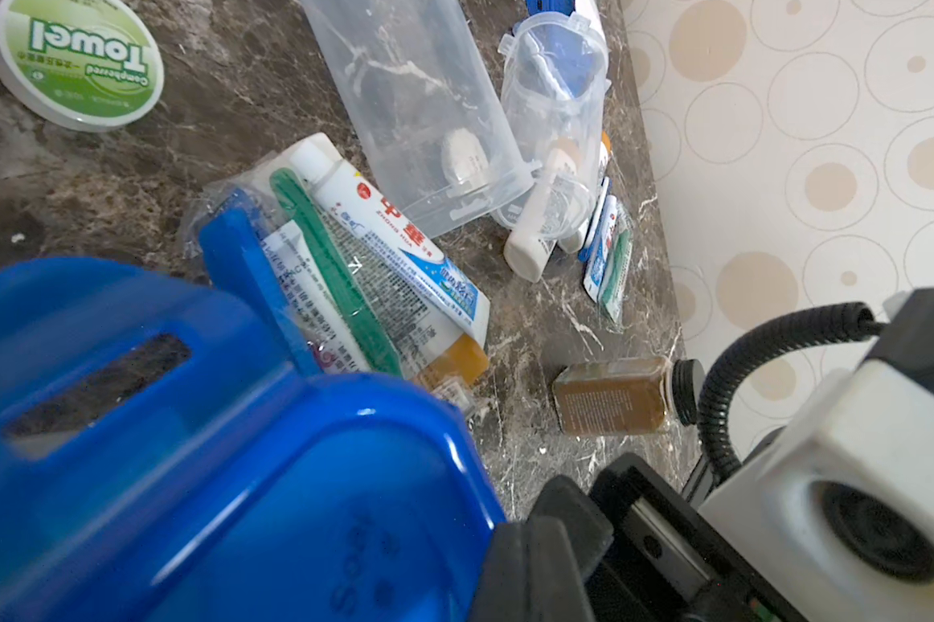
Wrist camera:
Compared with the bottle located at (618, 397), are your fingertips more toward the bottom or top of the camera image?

bottom

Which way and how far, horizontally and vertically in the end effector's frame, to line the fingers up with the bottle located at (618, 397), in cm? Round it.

right: 7 centimeters / down: 18 centimeters

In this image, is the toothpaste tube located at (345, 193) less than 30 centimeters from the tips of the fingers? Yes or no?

yes

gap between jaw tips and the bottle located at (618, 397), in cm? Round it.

roughly 30 centimeters

